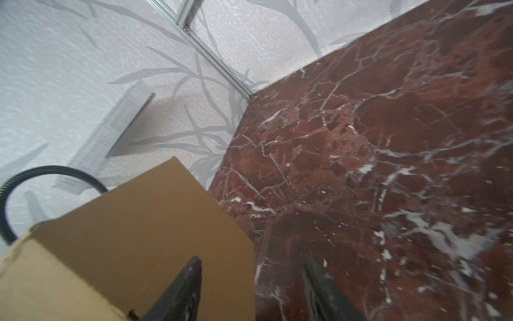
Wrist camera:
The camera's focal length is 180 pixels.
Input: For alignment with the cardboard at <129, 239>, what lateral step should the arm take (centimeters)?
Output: 7.2 centimeters to the left
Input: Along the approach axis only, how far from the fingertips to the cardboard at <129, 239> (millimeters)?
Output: 17 millimeters
